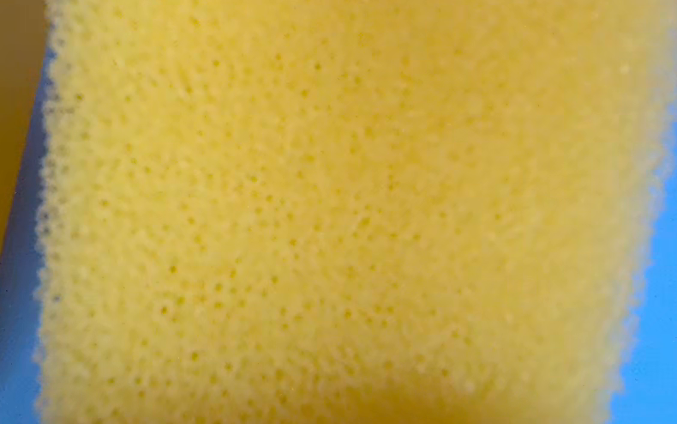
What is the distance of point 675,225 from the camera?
159 millimetres

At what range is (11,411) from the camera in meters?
0.129

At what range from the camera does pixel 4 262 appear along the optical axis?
0.137 m

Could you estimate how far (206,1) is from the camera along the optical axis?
5.9cm
